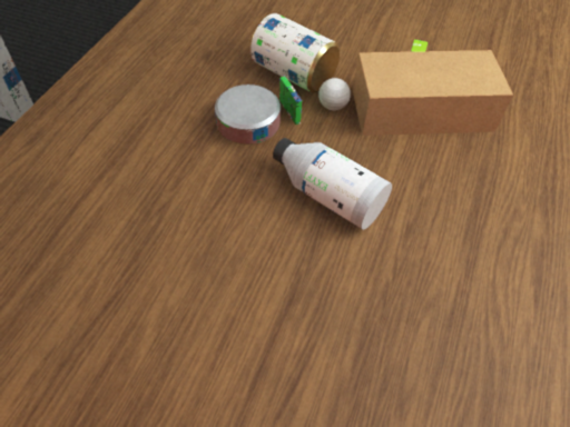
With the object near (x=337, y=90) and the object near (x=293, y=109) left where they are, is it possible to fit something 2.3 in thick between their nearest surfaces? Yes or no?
no
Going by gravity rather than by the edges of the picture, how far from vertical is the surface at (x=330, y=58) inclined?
approximately 0 deg
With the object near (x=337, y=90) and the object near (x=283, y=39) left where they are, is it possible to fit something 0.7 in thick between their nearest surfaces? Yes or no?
no
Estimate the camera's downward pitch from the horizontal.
approximately 53 deg
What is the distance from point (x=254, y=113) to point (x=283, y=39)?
approximately 4.8 in
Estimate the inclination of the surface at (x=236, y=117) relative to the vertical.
approximately 89 deg
